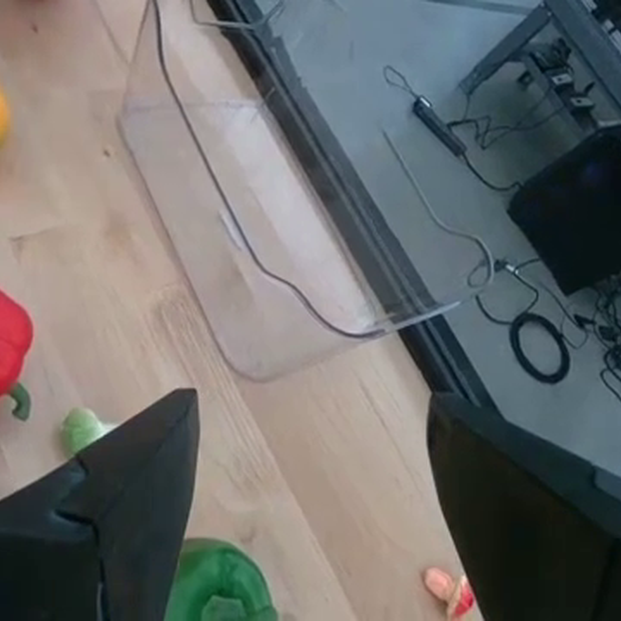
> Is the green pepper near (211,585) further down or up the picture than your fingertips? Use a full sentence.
In the picture, the green pepper near (211,585) appears further down.
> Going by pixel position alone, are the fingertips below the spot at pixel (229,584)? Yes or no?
No.
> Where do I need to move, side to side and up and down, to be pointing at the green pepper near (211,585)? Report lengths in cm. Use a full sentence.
For a straight-on approach to the green pepper near (211,585), shift the end effector 3.5 centimetres left and 13.4 centimetres down.
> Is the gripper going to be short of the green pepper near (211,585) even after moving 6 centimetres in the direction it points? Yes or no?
yes
